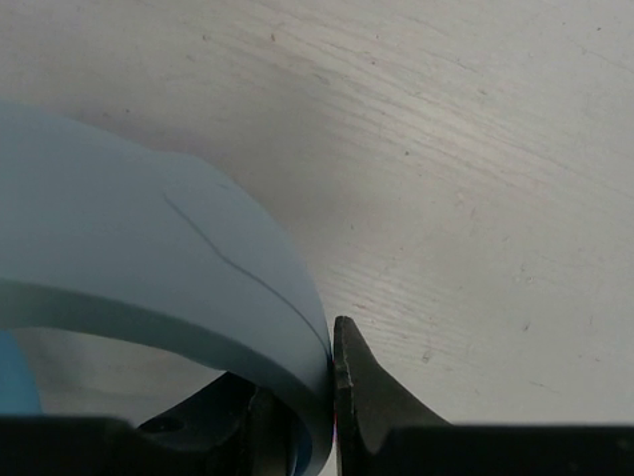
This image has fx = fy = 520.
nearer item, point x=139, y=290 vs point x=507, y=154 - Point x=139, y=290
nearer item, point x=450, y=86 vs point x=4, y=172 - Point x=4, y=172
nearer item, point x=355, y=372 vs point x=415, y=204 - Point x=355, y=372
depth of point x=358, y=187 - 215 mm
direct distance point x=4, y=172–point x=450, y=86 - 175 mm
